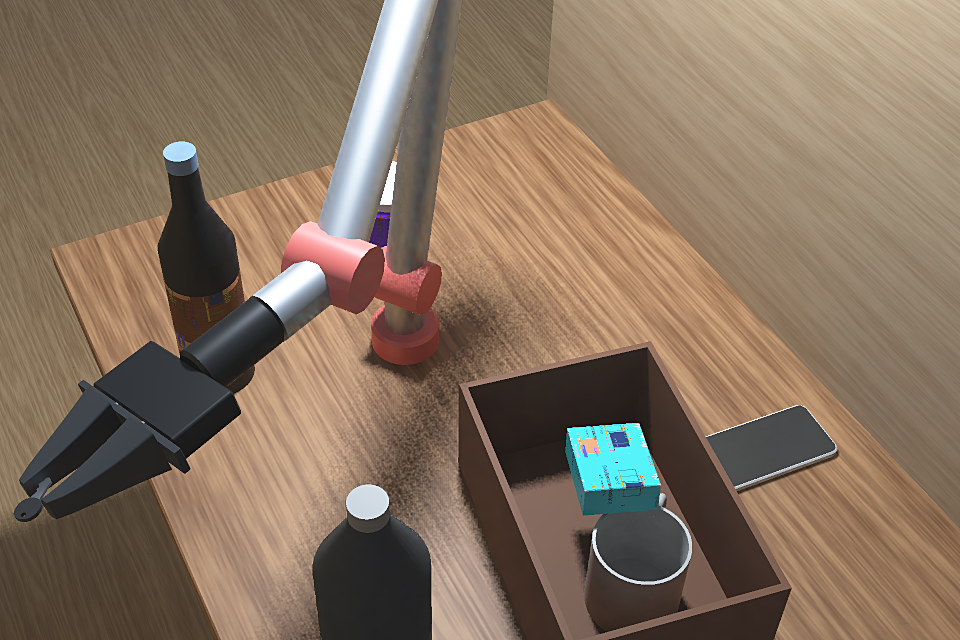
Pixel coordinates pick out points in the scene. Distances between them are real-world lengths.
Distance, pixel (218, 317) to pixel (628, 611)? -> 0.50m.
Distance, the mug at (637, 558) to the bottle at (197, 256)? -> 0.51m.
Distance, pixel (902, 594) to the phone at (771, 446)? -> 0.20m.
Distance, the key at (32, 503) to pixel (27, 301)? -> 1.55m.
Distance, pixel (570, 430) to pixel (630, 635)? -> 0.22m.
